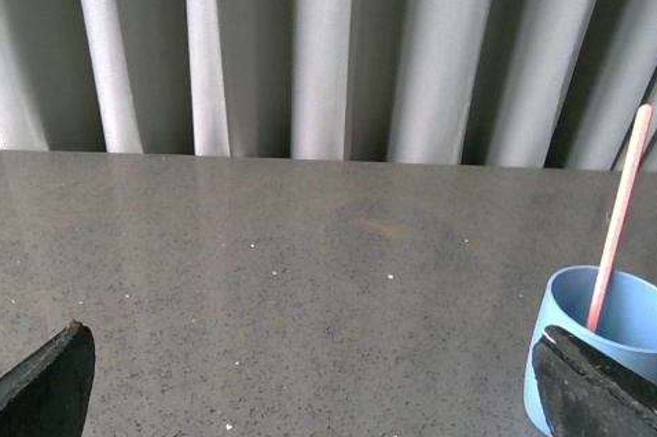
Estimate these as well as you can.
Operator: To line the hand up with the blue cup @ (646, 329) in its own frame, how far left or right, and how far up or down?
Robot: 23.8 centimetres right; 16.0 centimetres down
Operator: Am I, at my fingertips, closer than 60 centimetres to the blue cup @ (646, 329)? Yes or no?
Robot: Yes
